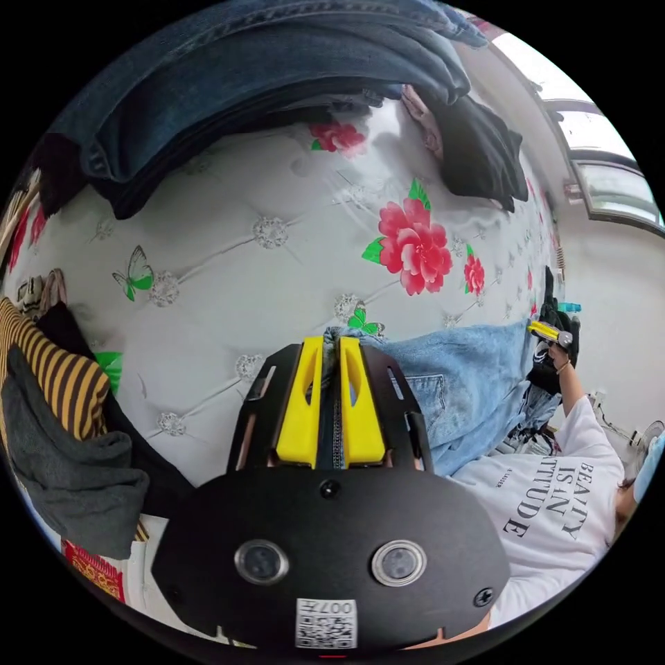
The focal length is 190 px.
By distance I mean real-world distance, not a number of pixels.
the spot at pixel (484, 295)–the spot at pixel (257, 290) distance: 405 mm
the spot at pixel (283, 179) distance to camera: 159 mm
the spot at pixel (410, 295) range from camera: 242 mm
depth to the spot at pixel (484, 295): 318 mm
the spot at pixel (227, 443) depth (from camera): 183 mm
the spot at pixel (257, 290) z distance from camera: 173 mm
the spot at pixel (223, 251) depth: 153 mm
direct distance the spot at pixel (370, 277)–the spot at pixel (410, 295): 66 mm
